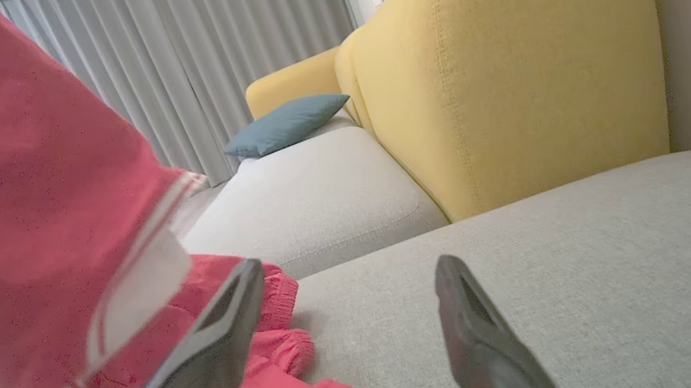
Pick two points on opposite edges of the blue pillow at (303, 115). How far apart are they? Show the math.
Actual size ≈ 52.7 cm
Opposite edges: (235, 155), (341, 94)
Size in pixels = sqrt((341 - 235)^2 + (155 - 94)^2) = 122 px
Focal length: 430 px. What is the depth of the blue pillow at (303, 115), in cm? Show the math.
Distance from the camera = focal length * actual size / size in pixels = 430 * 52.7 / 122 = 185.7 cm
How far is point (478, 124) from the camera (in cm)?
55.7
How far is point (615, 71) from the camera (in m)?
0.53
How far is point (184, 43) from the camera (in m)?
3.43
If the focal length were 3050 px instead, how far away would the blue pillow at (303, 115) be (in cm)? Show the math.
Distance from the camera = focal length * actual size / size in pixels = 3050 * 52.7 / 122 = 1317.5 cm
